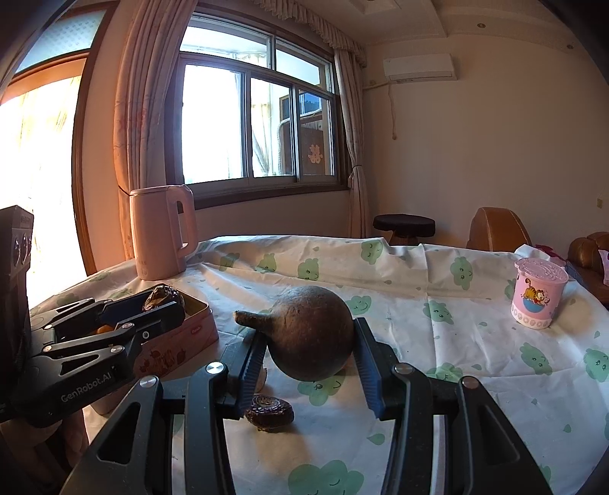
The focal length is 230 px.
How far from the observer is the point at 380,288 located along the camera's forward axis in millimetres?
384

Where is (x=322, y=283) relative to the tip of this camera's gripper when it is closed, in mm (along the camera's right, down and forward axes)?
(27, 1, 283)

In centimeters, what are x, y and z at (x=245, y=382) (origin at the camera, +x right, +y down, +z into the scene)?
(-2.2, 4.3, 7.5)

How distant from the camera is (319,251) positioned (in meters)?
0.459

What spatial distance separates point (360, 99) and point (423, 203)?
4.325 feet

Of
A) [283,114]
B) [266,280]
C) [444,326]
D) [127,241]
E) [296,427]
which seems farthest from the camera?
[283,114]

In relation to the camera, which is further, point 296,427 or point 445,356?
point 445,356

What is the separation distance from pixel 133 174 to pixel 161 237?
26.99 inches

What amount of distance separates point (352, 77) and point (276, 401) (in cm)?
274.8

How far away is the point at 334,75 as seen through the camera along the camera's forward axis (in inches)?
75.73

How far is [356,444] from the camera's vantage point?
0.449 ft

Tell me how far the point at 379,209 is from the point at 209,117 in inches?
79.31

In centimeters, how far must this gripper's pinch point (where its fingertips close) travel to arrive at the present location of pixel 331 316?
3.3

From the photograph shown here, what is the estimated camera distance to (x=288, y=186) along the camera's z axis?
1789 millimetres

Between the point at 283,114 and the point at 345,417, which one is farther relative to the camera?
the point at 283,114

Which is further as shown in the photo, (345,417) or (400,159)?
(400,159)

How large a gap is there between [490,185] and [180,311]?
8.350 ft

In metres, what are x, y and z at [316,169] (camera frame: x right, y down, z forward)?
(0.090, -0.909, 2.158)

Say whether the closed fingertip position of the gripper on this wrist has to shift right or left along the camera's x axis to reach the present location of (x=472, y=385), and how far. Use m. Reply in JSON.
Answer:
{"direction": "right", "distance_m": 0.057}

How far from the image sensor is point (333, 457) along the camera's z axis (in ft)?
0.421

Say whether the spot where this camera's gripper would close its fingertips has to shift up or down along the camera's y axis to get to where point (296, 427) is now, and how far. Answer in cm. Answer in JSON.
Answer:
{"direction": "down", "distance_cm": 10.0}

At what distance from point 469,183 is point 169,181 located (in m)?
2.503

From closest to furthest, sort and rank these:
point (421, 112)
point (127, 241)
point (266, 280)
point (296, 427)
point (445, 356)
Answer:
point (296, 427) < point (445, 356) < point (266, 280) < point (127, 241) < point (421, 112)

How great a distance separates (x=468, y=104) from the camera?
1.510 metres

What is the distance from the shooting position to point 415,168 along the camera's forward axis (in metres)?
2.147

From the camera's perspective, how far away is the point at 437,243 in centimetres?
222.3

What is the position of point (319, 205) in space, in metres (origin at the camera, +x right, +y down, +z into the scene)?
(0.108, -0.519, 2.075)
